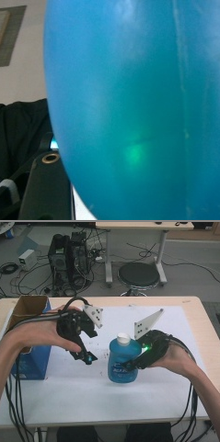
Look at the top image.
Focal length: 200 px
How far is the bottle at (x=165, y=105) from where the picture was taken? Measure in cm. about 4.5 cm
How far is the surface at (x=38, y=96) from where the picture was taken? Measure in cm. about 108.8 cm
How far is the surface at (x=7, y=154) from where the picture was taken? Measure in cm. about 41.4 cm
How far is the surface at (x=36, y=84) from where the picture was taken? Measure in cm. about 113.0 cm
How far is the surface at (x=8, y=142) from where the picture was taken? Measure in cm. about 42.1 cm
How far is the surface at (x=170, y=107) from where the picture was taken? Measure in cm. about 4.5 cm
